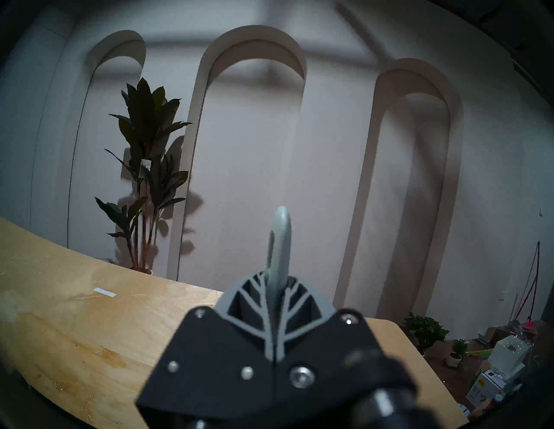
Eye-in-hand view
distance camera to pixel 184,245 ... 1.74 m
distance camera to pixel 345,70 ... 1.39 m
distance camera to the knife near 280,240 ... 0.10 m
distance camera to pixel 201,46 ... 1.41 m
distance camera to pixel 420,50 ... 1.35 m
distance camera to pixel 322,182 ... 1.47 m
